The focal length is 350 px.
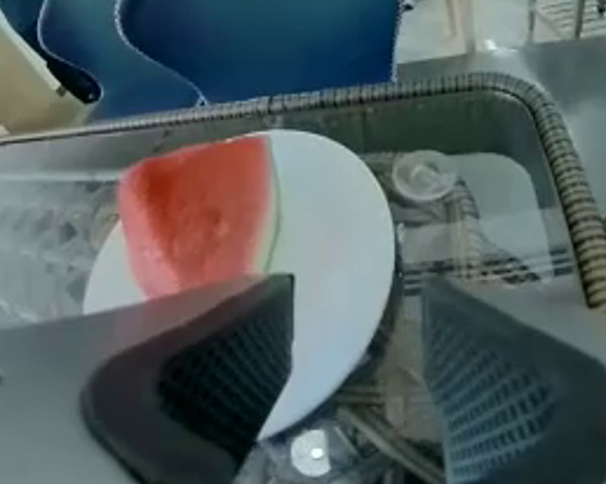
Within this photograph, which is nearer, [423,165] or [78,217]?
[423,165]

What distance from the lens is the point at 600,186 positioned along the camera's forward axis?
75.7 cm

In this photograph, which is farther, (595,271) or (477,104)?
(477,104)

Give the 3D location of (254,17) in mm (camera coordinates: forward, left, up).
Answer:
(441, 81, 314)

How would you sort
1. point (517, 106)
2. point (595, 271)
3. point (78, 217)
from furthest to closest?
point (78, 217), point (517, 106), point (595, 271)

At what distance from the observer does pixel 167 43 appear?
506mm

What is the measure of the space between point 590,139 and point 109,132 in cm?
114.4

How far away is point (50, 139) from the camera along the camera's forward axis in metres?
0.32

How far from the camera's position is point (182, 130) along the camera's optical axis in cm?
24.0

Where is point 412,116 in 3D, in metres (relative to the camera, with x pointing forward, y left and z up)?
(0.186, -0.062, 0.070)

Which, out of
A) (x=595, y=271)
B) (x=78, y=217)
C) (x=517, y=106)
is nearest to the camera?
(x=595, y=271)

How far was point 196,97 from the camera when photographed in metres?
0.75

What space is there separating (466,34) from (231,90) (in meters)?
1.02

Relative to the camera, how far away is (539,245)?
0.13 m

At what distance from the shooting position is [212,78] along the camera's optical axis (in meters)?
0.55

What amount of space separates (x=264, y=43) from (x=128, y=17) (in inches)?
8.99

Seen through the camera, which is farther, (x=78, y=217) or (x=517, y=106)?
(x=78, y=217)

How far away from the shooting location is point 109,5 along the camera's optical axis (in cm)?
64.1

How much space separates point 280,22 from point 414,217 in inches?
16.28

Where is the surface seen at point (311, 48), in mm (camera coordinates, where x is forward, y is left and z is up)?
(452, -5, 271)

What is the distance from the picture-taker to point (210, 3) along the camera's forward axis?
1.456 feet

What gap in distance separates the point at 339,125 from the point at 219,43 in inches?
15.85

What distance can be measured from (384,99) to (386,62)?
0.33 m
